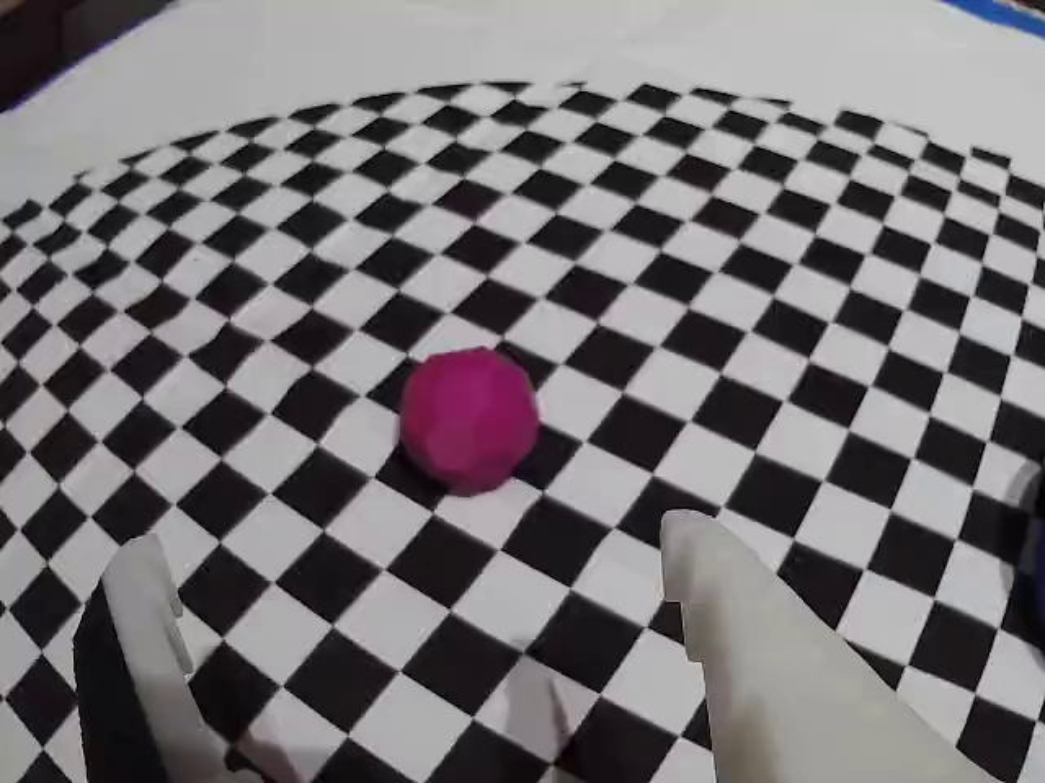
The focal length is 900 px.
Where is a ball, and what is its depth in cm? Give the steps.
Pixel: (469, 418)
Edge pixels: (410, 372), (523, 458)
Size in the image = √((523 - 410)² + (458 - 372)²) = 142 px
Actual size ≈ 3.4 cm
Distance from the camera = focal length · actual size / size in the image = 900 · 3.4 / 142 = 21.5 cm
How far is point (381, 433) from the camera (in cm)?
23.7
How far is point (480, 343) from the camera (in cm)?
26.1
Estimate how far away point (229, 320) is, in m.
0.267
